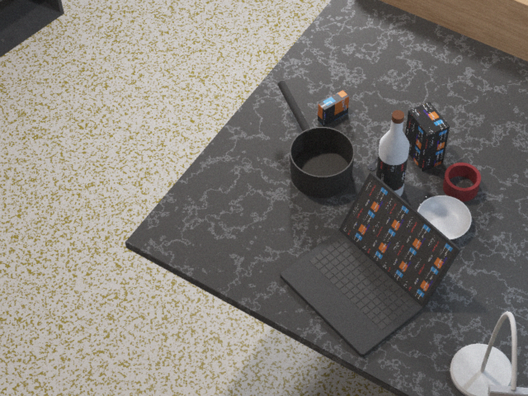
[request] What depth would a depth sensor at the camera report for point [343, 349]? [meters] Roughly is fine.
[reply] ~2.6 metres
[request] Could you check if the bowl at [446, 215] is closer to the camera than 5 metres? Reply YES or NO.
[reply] YES
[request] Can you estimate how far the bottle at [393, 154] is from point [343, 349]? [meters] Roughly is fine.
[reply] ~0.5 metres
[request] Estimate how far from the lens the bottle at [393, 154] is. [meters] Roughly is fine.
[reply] ~2.7 metres
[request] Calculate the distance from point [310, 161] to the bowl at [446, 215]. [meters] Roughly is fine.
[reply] ~0.4 metres
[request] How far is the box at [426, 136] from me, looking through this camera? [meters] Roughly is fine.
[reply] ~2.8 metres
